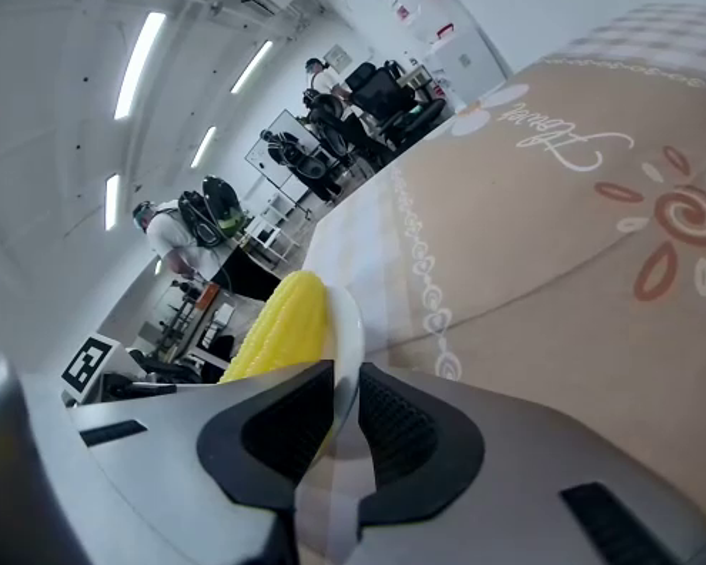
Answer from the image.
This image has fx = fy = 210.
Please report the distance between the lens and point 468,166. Answer: Roughly 6.8 inches
Depth comparison between point 447,133 and point 163,301: which is farther? Answer: Point 163,301
For the log: distance between point 404,200 and point 447,133? Answer: Roughly 5.4 inches
